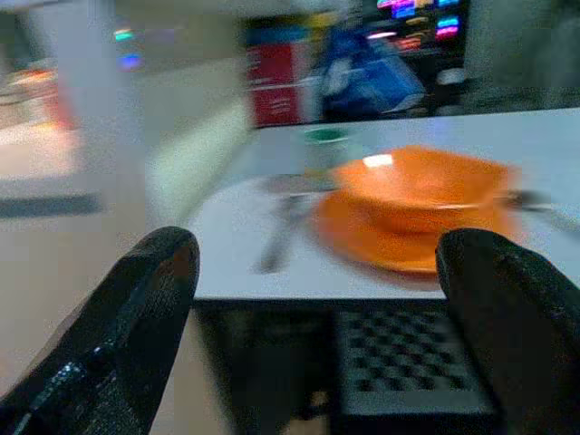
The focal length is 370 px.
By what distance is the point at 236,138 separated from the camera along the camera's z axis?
2.722ft

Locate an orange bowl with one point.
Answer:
[418,188]

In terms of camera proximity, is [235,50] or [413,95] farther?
[413,95]

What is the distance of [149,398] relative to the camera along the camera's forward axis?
7.0 centimetres

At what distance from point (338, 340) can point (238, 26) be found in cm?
76.6

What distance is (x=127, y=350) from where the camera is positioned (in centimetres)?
6.1

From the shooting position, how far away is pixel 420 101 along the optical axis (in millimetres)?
1013

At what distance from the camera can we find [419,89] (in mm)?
996

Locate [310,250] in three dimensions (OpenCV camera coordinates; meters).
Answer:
(0.023, 0.044, 0.427)

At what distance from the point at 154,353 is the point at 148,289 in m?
0.013

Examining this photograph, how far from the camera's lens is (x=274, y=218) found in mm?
505

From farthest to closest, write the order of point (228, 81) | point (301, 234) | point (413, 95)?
point (413, 95), point (228, 81), point (301, 234)

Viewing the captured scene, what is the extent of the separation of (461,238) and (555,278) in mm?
25

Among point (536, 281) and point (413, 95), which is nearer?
point (536, 281)

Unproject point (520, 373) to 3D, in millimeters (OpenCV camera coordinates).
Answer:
(44, 31, 71)

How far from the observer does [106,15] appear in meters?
0.405

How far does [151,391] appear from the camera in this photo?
0.231 feet

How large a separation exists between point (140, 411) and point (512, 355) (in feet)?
0.235
